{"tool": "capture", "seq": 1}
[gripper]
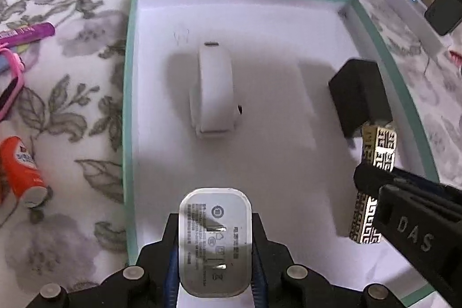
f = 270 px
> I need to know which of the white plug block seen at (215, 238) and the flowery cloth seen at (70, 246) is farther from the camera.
The flowery cloth
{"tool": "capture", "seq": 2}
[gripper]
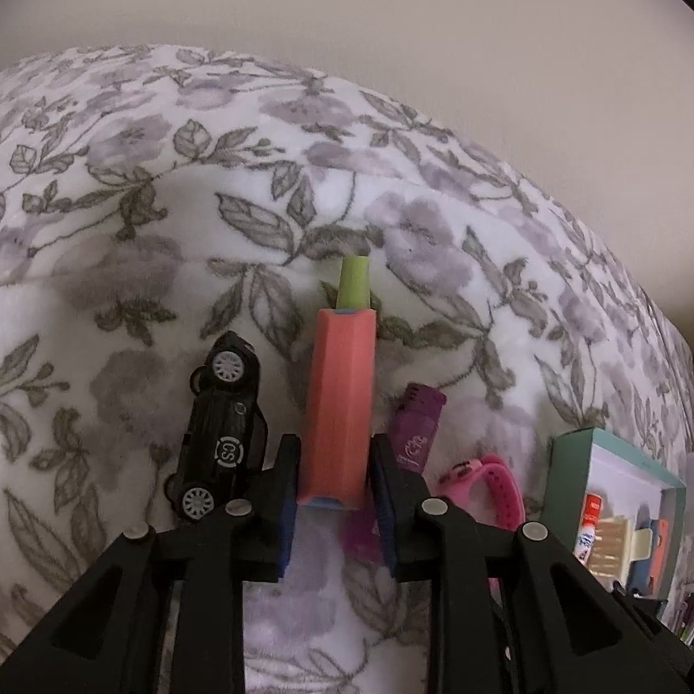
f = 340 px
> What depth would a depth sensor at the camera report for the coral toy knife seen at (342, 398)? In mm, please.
Roughly 105 mm
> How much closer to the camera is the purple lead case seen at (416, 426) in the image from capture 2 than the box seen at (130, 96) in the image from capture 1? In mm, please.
34 mm
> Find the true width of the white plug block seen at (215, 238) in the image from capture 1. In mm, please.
Roughly 27 mm
